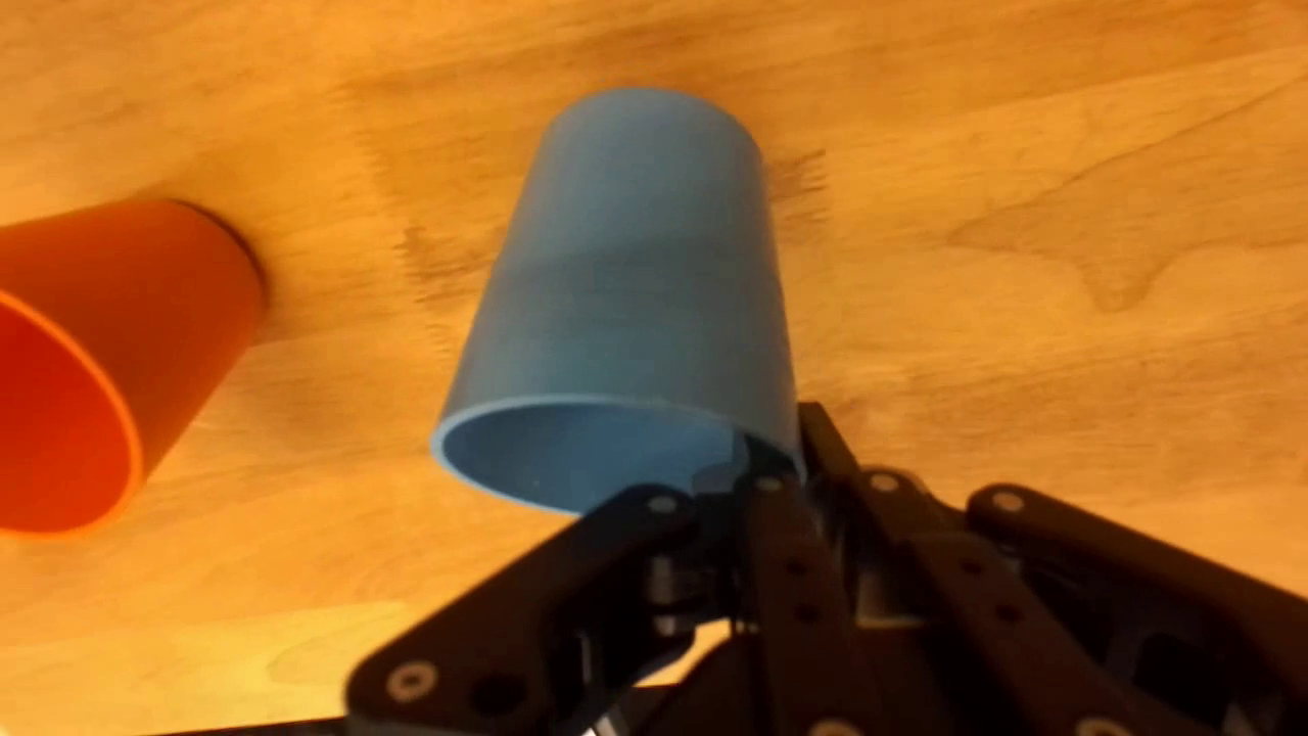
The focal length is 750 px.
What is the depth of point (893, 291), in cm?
23.7
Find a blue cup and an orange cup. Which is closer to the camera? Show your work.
Blue cup: at (633, 275), depth ≈ 13.6 cm
Orange cup: at (169, 296), depth ≈ 20.2 cm
Compare the depths: 13.6 < 20.2
Closer: blue cup
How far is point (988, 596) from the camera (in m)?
0.09
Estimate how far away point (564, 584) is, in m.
0.10
